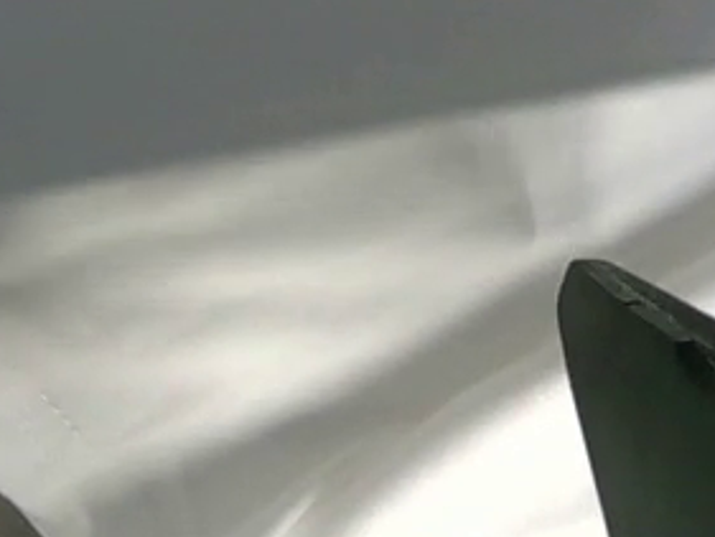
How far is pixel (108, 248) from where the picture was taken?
0.160 m.
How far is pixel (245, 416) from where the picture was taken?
0.187 m.
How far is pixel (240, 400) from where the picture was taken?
0.185 m.
